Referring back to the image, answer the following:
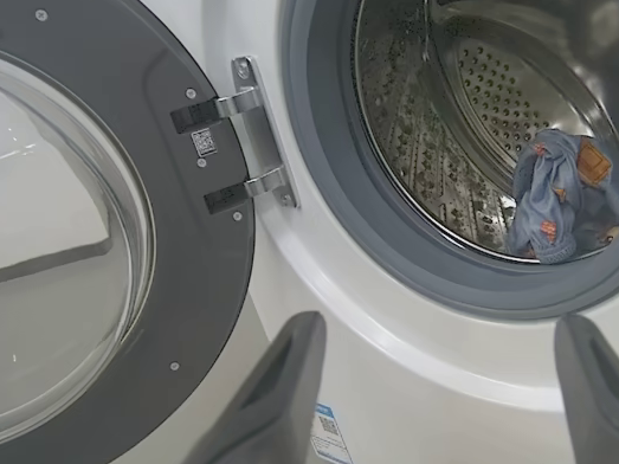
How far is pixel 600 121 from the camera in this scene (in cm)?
58.0

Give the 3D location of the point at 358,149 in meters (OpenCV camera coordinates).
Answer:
(0.044, -0.073, 0.519)

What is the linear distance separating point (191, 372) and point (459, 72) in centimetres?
44.1

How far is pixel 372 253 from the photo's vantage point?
1.655 feet

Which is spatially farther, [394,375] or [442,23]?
[442,23]

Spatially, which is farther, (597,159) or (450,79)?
(450,79)

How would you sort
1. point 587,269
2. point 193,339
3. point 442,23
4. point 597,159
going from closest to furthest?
point 587,269 < point 597,159 < point 193,339 < point 442,23

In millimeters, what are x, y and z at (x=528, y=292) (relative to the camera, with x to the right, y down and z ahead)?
(166, 47, 420)

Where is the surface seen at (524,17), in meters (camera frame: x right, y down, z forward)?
(0.232, -0.234, 0.599)

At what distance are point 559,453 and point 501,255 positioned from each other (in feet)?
0.57

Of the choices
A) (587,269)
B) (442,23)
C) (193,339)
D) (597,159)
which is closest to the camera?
(587,269)

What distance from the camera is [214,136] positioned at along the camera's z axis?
0.49 m

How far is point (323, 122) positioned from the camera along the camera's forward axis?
48.7cm

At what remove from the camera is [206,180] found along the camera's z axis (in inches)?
19.63

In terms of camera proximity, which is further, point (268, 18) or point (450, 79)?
point (450, 79)

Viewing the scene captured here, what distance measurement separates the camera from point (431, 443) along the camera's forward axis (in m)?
0.56

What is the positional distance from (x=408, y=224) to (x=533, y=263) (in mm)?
115

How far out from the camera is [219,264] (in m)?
0.52

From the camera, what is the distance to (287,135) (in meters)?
0.51

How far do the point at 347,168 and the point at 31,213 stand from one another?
0.769 ft

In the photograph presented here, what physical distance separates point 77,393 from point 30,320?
7.6 cm

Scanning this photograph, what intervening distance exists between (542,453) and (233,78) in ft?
1.34

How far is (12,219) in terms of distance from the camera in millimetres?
427
